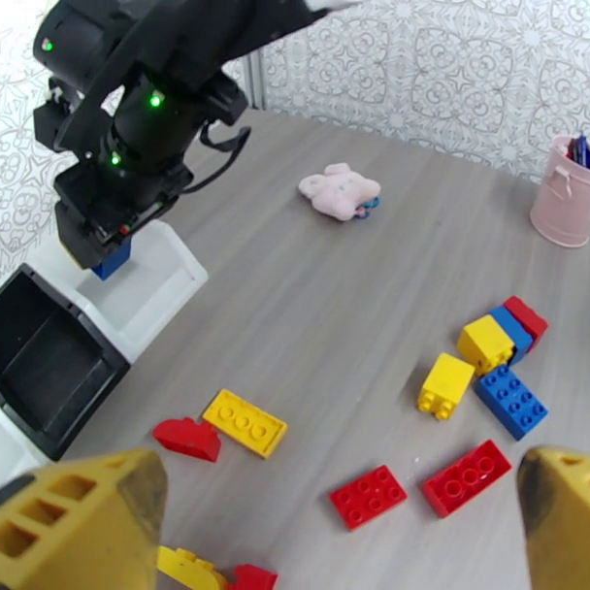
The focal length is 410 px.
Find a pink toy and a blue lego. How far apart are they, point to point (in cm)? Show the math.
Pink toy: pixel (340, 193), depth: about 46.4 cm
Blue lego: pixel (504, 394), depth: about 30.6 cm
Difference in the image plane: about 23.7 cm
Depth difference = 46.4 - 30.6 = 15.8 cm
Distance = sqrt(difference in the image plane^2 + depth difference^2) = sqrt(23.7^2 + 15.8^2) = 28.5 cm
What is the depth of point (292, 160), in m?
0.586
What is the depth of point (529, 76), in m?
0.509
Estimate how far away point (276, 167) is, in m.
0.574
